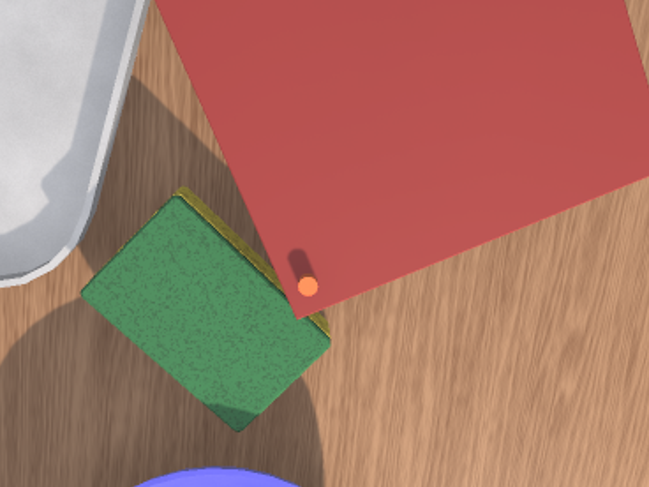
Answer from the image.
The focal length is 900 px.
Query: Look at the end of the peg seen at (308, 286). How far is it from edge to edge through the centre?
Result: 8 mm.
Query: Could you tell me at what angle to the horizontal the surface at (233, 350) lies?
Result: 0°.
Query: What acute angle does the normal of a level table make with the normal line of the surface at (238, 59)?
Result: 0°.
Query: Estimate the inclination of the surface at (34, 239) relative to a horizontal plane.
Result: 0°.
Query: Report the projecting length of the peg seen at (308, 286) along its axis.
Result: 6 mm.
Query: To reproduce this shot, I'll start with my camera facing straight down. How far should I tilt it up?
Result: 12°.
